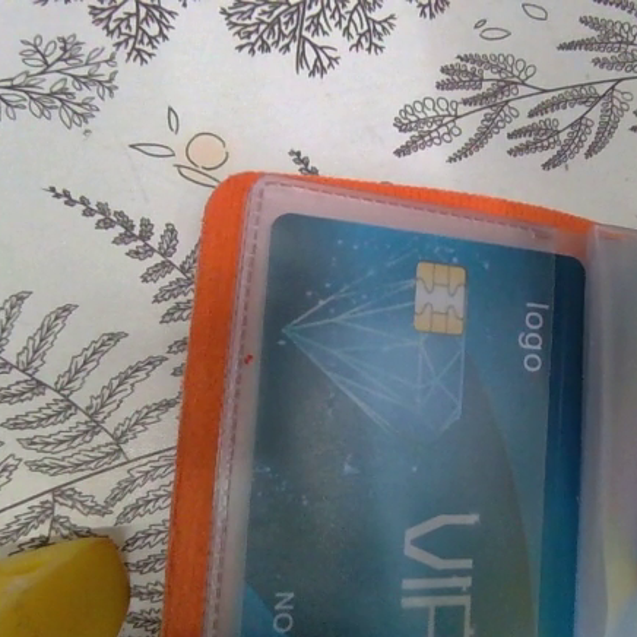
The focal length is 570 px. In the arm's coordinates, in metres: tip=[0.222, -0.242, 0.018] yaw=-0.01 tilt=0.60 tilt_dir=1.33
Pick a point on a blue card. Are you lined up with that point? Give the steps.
Blue card: pixel (414, 517)
Spot straight below the gripper: (379, 559)
Error right in the picture ≈ 0.004 m
Error up in the picture ≈ 0.008 m
Picture right, in the arm's axes = (cos(yaw), sin(yaw)) = (cos(-0.01), sin(-0.01)) = (1.000, -0.010)
Picture up, in the arm's axes = (-sin(yaw), cos(yaw)) = (0.010, 1.000)
Move = error right × picture right + error up × picture up = 0.004 × (1.000, -0.010) + 0.008 × (0.010, 1.000) = (0.004, 0.008) m
Target = tip + move = (0.222, -0.242) + (0.004, 0.008) = (0.226, -0.234) m
Length of the move = √(0.004² + 0.008²) = 0.009 m
Lined up (within 0.02 m)? 0.009 < 0.02, so yes
